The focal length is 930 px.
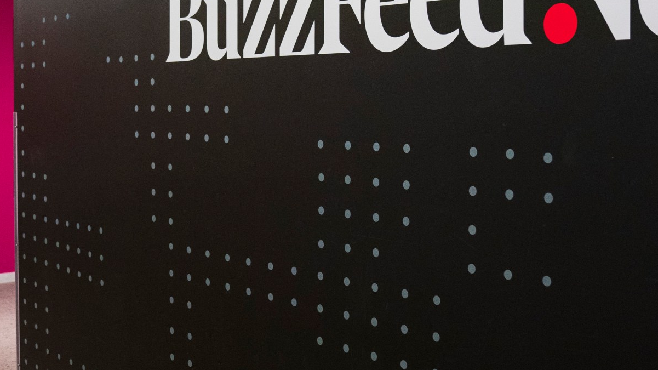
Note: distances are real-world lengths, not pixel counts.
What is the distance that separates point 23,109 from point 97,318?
110 centimetres

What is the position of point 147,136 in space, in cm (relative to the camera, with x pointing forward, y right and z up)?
(340, -67, 18)

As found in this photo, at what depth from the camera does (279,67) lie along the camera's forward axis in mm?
2833

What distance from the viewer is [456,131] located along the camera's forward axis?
2.34m

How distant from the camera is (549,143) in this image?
7.06 feet

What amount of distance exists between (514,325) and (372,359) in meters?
0.50

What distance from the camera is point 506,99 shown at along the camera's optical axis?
7.31ft

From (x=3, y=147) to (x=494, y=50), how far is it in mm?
5570

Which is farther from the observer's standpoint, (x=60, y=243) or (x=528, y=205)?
(x=60, y=243)

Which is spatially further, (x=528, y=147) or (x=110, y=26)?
(x=110, y=26)

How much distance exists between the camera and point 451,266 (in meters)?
2.38

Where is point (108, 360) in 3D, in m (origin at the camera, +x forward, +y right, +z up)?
(3.72, -0.88, -0.70)

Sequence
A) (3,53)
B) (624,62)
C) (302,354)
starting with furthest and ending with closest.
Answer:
1. (3,53)
2. (302,354)
3. (624,62)

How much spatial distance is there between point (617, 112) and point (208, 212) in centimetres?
153

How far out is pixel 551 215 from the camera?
216 cm

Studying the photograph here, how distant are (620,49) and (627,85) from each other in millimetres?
78

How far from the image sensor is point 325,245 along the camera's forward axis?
2.73 metres

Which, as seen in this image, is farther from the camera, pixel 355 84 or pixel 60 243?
pixel 60 243

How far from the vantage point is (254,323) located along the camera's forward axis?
300 centimetres

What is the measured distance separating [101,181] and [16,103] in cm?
92

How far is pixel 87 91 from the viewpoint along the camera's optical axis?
3.73 meters

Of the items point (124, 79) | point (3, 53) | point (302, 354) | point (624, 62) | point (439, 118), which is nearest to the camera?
point (624, 62)

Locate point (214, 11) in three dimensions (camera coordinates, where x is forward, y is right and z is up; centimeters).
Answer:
(305, -38, 58)
